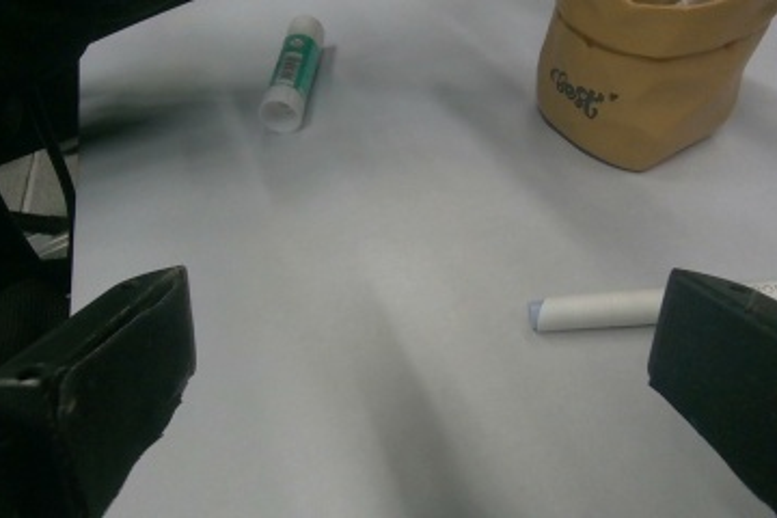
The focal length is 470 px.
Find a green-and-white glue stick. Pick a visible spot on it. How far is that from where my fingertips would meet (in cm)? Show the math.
Where the fingertips would meet: at (409, 286), depth ≈ 11.2 cm
Green-and-white glue stick: at (294, 67), depth ≈ 28.7 cm
Forward = object depth − fingertip depth = 28.7 − 11.2 = 17.5 cm
Right of the fingertips ≈ -5.7 cm
Down from the fingertips ≈ -12.3 cm
Distance = √(forward² + right² + down²) = √(17.5² + (-5.7)² + (-12.3)²) = 22.1 cm
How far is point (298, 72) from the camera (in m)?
0.285
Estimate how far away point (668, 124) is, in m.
0.190
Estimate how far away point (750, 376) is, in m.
0.069
